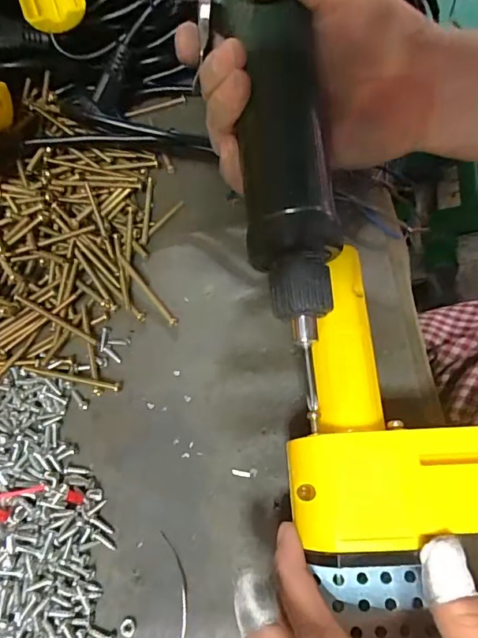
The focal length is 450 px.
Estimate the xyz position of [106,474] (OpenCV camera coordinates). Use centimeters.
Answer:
(-7.1, 8.4, 23.2)

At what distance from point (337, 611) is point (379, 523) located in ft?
0.143

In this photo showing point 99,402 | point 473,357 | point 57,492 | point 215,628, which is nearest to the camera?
point 215,628

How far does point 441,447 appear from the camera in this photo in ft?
0.622

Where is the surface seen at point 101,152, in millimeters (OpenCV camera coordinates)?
(-95, -112, 318)

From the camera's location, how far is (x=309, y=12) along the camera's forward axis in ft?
0.702

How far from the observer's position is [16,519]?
210 millimetres

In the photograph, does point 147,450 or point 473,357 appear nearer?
point 147,450

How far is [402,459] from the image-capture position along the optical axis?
18.9 centimetres

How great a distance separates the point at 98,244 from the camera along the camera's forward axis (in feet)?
0.916

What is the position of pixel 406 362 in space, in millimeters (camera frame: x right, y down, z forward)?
(95, 26, 261)

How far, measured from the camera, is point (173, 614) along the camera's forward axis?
0.201m

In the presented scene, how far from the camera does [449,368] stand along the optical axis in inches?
14.68

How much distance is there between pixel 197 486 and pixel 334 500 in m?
0.077

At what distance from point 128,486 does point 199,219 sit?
184 millimetres

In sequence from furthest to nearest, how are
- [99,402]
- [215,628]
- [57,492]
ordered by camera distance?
[99,402] → [57,492] → [215,628]

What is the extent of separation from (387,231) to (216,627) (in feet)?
0.803

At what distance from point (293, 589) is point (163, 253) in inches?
8.27

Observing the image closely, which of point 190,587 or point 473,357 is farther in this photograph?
point 473,357

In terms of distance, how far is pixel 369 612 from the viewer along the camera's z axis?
0.595 feet

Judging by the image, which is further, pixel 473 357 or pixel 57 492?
pixel 473 357

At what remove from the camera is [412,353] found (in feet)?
0.865

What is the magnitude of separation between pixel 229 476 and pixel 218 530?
27mm
